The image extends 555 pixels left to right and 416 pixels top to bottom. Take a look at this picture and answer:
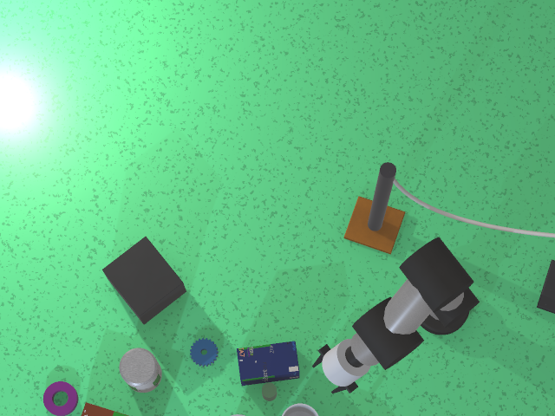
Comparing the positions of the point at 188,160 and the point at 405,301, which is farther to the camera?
the point at 188,160

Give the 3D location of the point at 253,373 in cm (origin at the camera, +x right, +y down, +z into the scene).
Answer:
(-4.7, 32.5, 264.4)

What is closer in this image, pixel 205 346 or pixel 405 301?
pixel 405 301

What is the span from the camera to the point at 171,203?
2.819 meters

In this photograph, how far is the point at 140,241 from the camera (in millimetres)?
2705

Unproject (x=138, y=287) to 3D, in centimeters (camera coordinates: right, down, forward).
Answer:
(-27.6, 15.8, 268.0)

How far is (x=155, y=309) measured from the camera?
2712 millimetres

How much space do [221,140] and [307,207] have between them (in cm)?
23.3

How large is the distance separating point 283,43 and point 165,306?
2.059 ft

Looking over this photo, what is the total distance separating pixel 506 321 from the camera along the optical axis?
9.013ft

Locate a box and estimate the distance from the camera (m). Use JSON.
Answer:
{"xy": [268, 363], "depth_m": 2.649}

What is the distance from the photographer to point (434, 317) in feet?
8.880

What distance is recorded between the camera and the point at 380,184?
2.470 metres

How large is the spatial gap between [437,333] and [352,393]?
0.211m

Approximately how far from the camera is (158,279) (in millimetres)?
2684

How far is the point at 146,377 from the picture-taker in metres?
2.612

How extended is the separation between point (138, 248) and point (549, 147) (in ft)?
2.915

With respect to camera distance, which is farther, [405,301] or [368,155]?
[368,155]
